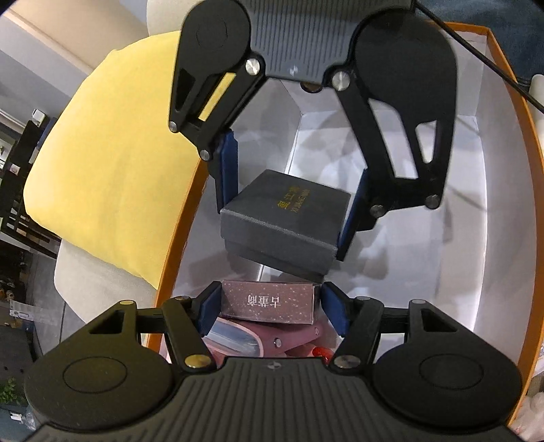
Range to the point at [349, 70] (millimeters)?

The distance between the lens and the point at [349, 70] is 113 mm.

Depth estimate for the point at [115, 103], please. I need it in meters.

The point at [115, 103] has a depth from the camera of 0.268 m.

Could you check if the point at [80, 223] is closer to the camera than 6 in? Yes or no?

No

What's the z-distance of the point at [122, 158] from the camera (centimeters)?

The distance from the camera to the point at [122, 158] is 25.8 cm.

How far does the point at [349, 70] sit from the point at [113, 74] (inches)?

The point at [113, 74] and the point at [349, 70] sit about 14.4 in from each other.

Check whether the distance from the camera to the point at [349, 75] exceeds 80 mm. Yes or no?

Yes

